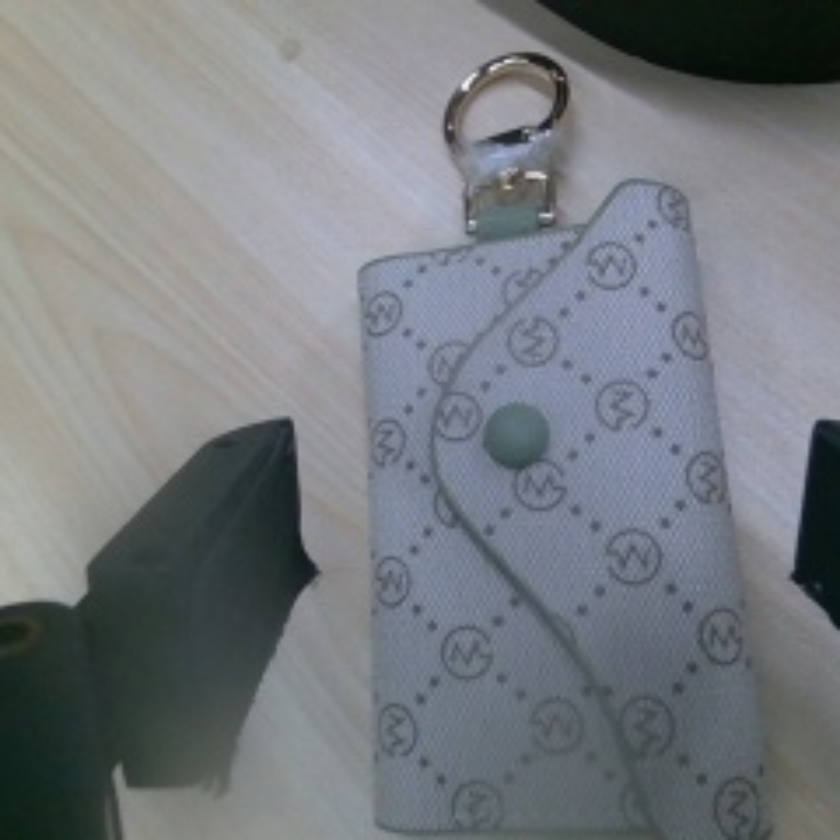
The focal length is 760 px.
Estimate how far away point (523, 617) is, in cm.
12.2
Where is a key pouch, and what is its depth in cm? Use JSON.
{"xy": [554, 526], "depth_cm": 12.0}
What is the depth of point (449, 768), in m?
0.12
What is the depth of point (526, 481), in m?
0.12
